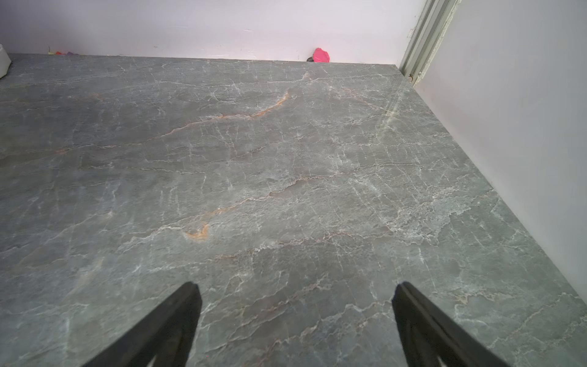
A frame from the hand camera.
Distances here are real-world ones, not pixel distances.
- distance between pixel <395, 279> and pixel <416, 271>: 2.1 centimeters
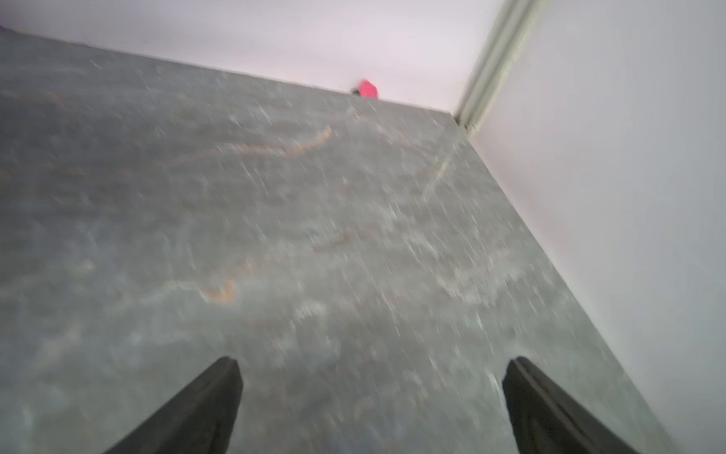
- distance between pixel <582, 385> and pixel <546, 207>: 22.8 centimeters
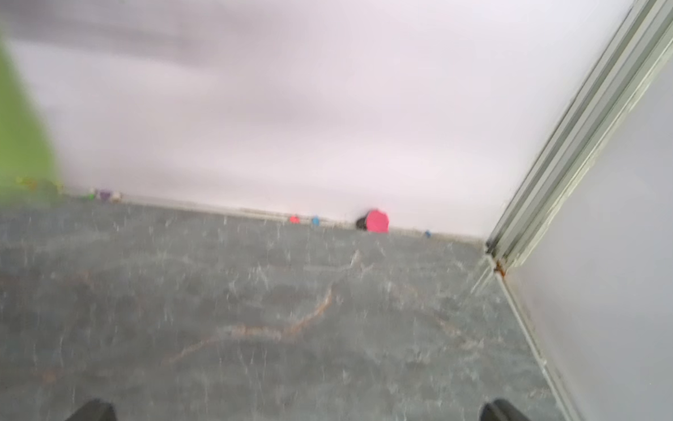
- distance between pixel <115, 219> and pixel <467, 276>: 43.5 centimeters
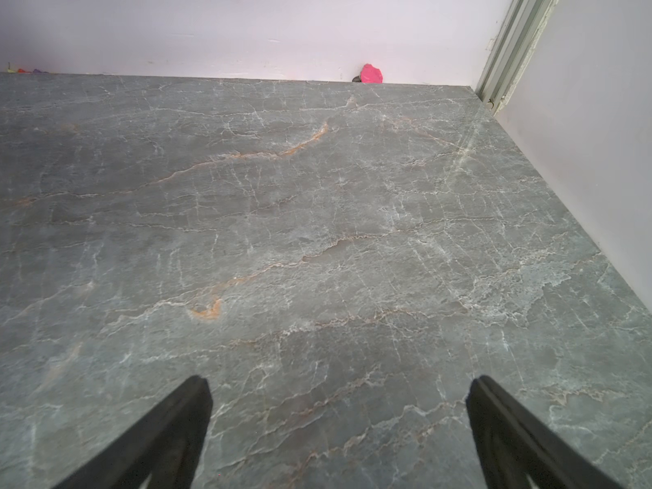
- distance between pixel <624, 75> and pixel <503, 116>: 16.0 centimeters
